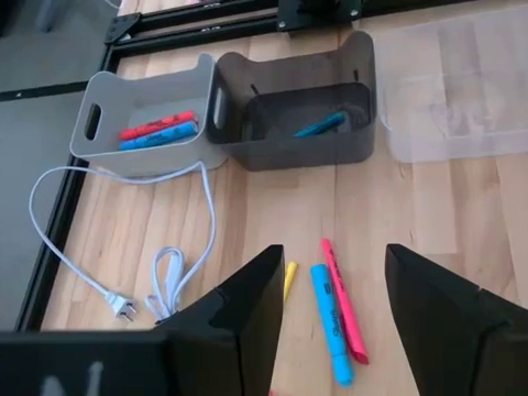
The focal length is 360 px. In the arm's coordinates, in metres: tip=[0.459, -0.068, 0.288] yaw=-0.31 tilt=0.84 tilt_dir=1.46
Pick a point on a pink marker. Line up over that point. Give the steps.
Pink marker: at (358, 348)
Where the gripper would land: (380, 346)
Gap right in the image ≈ -0.021 m
Gap up in the image ≈ -0.003 m
Image right, in the arm's axes = (cos(yaw), sin(yaw)) = (cos(-0.31), sin(-0.31)) = (0.952, -0.305)
Image up, in the arm's axes = (-sin(yaw), cos(yaw)) = (0.305, 0.952)
Move = gap right × image right + gap up × image up = -0.021 × (0.952, -0.305) + (-0.003) × (0.305, 0.952) = (-0.021, 0.004) m
Goal = tip + move = (0.459, -0.068) + (-0.021, 0.004) = (0.438, -0.064) m
Length of the move = √((-0.021)² + 0.004²) = 0.021 m
Lined up before the move (within 0.02 m)? 0.021 ≥ 0.02, so no
